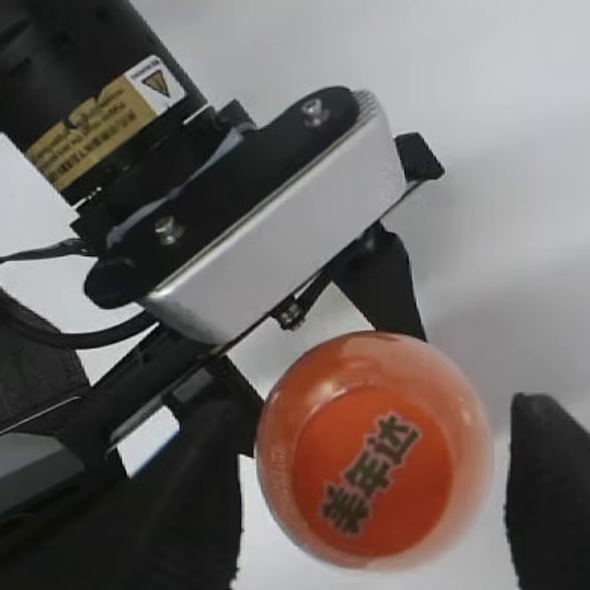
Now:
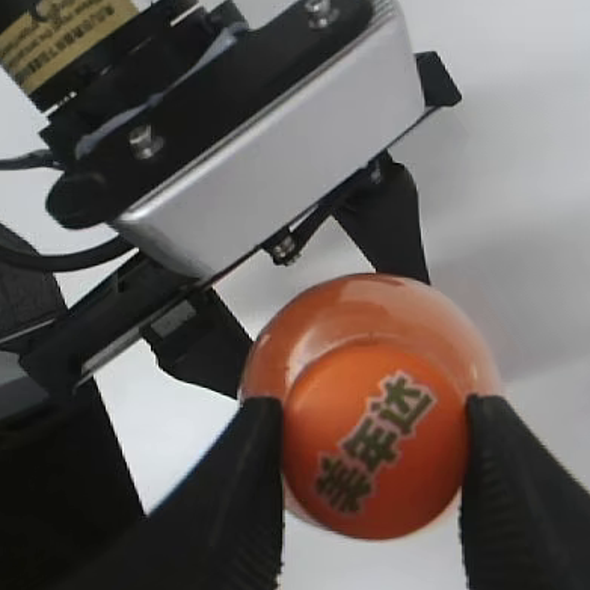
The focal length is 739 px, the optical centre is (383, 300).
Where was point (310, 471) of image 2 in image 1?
[317, 498]
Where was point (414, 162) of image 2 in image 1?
[408, 228]
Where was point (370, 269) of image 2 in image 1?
[369, 327]
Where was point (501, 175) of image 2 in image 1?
[490, 236]
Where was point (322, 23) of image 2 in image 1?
[315, 122]
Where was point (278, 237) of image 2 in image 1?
[284, 305]
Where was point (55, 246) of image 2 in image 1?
[77, 326]
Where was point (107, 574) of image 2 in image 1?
on the gripper
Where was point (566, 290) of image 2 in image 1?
[559, 340]
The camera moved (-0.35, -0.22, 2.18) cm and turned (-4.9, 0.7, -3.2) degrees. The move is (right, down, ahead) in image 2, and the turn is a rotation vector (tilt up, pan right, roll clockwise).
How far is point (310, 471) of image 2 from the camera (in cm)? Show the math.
Same point in image 1: (317, 498)
Lens distortion: small
Without the rotation = (317, 498) rotated by (4.9, -0.7, 3.2) degrees = (300, 428)
Disparity in y = 428 − 471 = -43 px
Pixels from centre = 428 − 300 = 128 px
Depth = (focal length × move down − pixels from centre × move ahead) / disparity = (739 × (-0.22) − 128 × 2.18) / (-43) = (-162.58 − 279.04) / (-43) = -441.62 / (-43) = 10.3 cm
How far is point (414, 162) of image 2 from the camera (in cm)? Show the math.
Same point in image 1: (408, 228)
Lens distortion: small
Without the rotation = (408, 228) rotated by (4.9, -0.7, 3.2) degrees = (405, 165)
Disparity in x = 405 − 414 = -9 px, too small to triangulate
Depth by eye ≈ 35.6 cm
